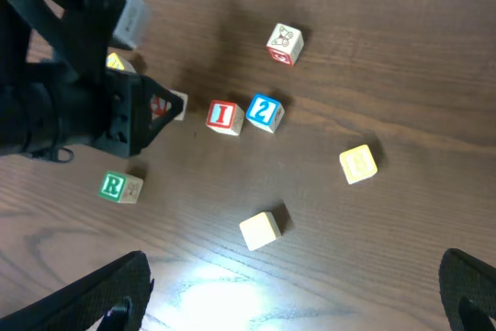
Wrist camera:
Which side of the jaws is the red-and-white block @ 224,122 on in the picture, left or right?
Left
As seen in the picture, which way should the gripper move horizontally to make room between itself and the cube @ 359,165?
Left
